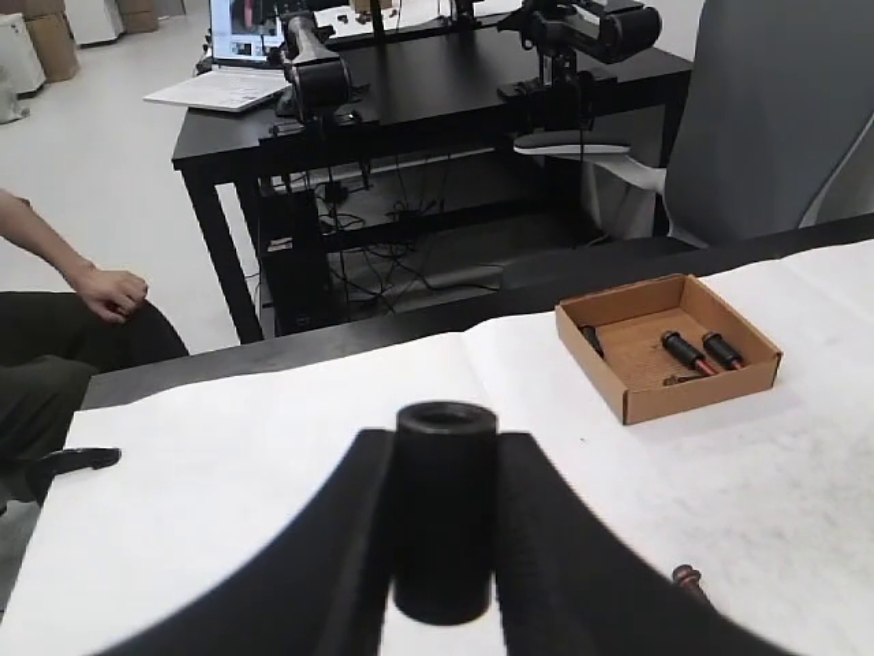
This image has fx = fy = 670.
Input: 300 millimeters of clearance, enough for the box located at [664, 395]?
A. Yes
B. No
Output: A.
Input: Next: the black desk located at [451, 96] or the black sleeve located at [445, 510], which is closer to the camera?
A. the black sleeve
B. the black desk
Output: A.
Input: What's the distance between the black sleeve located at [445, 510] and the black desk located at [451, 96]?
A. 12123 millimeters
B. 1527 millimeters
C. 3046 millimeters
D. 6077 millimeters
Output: B.
